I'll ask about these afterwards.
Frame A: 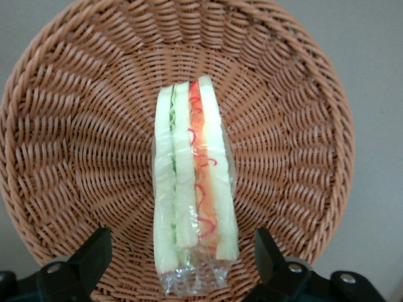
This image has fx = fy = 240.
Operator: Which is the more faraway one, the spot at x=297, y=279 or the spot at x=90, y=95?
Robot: the spot at x=90, y=95
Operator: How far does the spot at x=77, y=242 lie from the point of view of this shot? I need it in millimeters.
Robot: approx. 232 mm
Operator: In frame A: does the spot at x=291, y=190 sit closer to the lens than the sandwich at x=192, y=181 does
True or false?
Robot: false
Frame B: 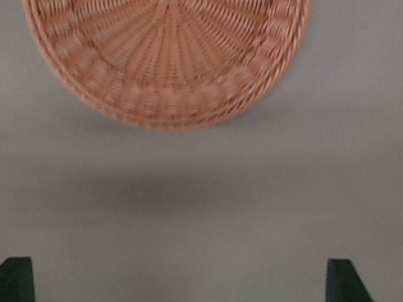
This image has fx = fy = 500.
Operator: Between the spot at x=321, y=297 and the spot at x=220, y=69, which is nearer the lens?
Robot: the spot at x=220, y=69
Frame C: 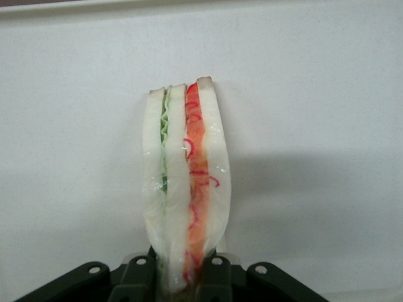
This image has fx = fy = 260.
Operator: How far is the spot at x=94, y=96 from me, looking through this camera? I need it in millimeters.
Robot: approx. 202 mm
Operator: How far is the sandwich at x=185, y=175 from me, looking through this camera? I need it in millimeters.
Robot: approx. 144 mm
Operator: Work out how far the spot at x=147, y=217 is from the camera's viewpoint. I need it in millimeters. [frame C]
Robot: approx. 134 mm
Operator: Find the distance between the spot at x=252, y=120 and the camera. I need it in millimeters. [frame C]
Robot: approx. 203 mm
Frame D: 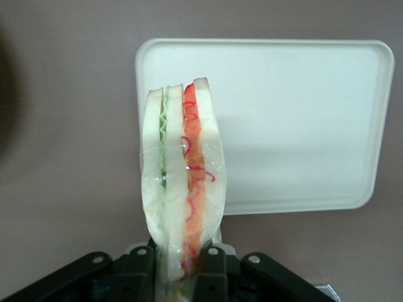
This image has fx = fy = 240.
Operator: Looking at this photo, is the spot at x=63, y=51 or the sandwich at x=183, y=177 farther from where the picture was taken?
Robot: the spot at x=63, y=51
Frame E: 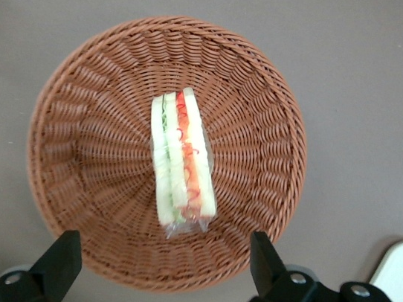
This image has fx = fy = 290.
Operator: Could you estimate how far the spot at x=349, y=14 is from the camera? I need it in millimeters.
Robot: approx. 354 mm
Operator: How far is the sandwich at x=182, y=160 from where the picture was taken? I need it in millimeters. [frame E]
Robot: approx. 249 mm
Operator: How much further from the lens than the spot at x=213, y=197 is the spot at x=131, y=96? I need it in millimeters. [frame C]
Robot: approx. 66 mm
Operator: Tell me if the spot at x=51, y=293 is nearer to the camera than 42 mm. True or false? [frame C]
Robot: false
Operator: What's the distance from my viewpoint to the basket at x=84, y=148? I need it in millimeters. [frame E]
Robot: approx. 333 mm
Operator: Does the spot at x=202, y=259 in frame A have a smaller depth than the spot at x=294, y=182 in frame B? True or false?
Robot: true
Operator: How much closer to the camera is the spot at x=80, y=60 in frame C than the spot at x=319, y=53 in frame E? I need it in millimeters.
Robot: 158 mm
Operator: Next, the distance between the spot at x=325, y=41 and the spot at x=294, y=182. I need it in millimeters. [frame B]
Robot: approx. 174 mm
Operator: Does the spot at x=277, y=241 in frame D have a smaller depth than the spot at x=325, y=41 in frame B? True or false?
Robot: true
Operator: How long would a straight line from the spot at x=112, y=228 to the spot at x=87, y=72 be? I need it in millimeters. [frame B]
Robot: approx. 205 mm
